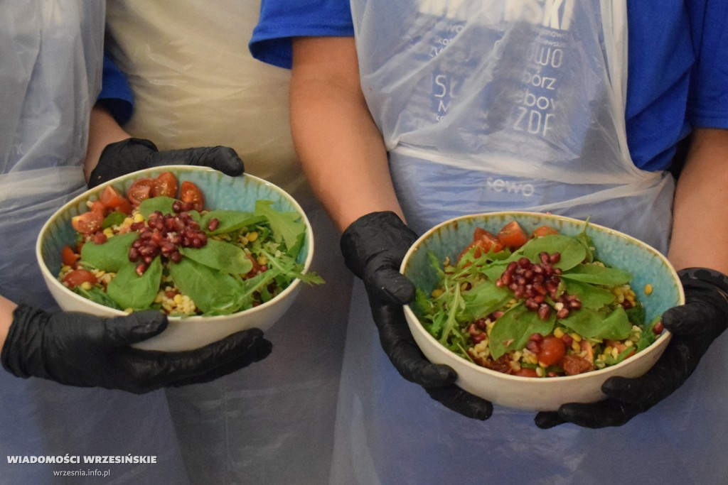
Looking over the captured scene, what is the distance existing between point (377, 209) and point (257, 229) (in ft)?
0.50

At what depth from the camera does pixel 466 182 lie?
2.99 feet

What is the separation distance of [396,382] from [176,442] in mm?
407

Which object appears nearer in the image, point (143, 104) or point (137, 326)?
point (137, 326)

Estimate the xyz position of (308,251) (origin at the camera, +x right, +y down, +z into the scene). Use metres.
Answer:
(-0.06, 0.01, 0.81)

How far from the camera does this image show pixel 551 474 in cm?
96

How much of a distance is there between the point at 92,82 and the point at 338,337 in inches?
22.7

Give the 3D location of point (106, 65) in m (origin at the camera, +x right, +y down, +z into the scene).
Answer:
(-0.36, -0.25, 1.02)

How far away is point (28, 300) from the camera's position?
901 millimetres

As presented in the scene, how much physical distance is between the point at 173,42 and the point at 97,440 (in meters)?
0.56

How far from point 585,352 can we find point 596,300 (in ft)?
0.19

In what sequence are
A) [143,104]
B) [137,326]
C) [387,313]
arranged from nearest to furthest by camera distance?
[137,326], [387,313], [143,104]

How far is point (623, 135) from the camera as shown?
0.87 meters

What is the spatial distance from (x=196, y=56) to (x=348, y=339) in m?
0.47

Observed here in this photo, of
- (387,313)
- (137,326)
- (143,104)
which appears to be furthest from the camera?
(143,104)

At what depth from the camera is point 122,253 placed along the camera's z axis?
769mm

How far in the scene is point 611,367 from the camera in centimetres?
68

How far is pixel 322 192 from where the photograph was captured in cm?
97

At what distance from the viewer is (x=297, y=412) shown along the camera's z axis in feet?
4.14

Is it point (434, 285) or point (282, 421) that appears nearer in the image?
point (434, 285)

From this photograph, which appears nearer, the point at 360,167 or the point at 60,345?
the point at 60,345

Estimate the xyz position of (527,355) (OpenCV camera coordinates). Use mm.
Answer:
(159, 110, 719)

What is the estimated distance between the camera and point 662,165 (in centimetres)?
93
